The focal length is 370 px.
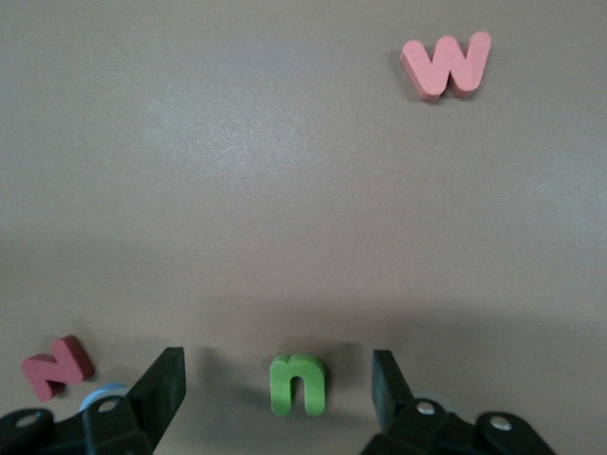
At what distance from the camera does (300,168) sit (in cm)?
16.3

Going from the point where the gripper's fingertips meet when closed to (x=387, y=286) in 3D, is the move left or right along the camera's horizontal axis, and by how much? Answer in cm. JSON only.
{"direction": "right", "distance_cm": 4.6}

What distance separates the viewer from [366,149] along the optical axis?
16.1cm

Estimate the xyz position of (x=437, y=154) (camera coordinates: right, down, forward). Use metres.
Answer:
(0.057, -0.033, 0.159)

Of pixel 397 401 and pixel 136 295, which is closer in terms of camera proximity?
pixel 397 401

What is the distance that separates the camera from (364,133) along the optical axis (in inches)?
6.35

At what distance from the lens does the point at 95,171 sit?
16.9 cm

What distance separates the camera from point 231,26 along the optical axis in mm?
165

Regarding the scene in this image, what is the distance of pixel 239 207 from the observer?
0.165 metres

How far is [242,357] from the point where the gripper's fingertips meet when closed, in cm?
1.8

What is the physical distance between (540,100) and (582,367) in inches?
4.56

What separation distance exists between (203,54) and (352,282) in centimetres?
12.3

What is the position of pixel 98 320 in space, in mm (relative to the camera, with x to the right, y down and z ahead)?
(-96, 43, 169)

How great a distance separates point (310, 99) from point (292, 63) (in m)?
0.018

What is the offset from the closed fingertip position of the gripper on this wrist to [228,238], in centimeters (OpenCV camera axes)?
(-2.4, -5.5, 0.1)

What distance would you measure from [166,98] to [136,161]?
32 millimetres

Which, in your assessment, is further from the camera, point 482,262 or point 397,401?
point 482,262

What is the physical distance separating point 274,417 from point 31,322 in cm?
12.2

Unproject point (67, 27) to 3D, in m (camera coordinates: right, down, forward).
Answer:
(-0.112, -0.094, 0.171)

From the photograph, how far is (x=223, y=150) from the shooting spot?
6.51 inches

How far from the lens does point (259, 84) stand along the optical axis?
0.164m

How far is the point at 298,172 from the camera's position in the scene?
163 mm

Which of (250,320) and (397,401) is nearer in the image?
(397,401)

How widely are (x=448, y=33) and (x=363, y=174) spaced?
0.072 meters

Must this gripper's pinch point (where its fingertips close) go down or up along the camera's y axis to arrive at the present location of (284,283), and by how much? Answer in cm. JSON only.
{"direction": "up", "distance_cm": 3.5}
